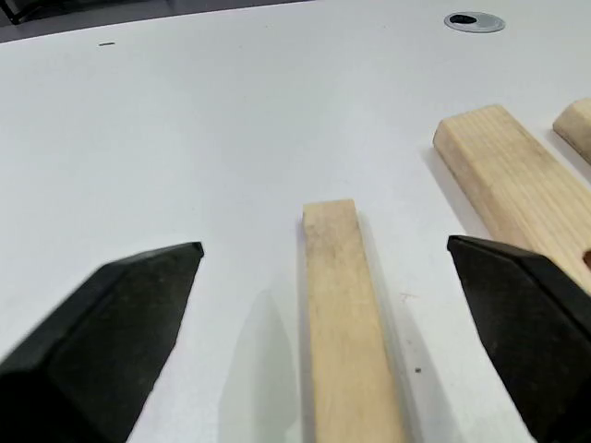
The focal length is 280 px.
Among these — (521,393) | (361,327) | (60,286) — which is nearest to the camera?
(521,393)

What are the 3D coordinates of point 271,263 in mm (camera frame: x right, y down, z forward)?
(-19, 15, 152)

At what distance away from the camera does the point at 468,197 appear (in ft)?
0.56

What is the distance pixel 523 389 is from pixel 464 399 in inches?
2.02

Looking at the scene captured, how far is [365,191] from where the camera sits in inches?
7.13

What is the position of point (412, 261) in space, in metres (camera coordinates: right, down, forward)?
(0.056, 0.014, 0.148)

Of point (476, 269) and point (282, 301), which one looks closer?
point (476, 269)

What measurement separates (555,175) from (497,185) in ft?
0.11

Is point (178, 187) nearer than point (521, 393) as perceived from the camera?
No

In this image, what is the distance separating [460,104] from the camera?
0.24 m

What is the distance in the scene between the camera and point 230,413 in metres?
0.11

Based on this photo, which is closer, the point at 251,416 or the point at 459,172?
the point at 251,416

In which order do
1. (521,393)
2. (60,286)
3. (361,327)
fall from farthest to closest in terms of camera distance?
(60,286) → (361,327) → (521,393)

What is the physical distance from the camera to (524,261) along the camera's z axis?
0.217 feet

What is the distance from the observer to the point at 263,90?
26.8 centimetres

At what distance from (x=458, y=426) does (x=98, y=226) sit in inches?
8.38

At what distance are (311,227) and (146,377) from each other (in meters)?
0.09

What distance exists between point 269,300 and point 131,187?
13.4 centimetres

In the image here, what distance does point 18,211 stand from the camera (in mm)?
185

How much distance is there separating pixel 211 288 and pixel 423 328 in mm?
104

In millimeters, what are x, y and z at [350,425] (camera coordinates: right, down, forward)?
(14, 61, 90)

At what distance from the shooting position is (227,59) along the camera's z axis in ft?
1.02

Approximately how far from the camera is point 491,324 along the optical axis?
0.251 ft
